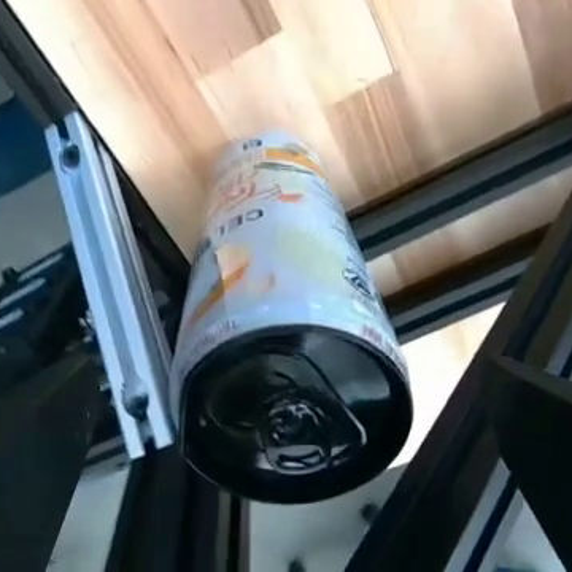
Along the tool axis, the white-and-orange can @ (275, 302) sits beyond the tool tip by 0.7 centimetres.
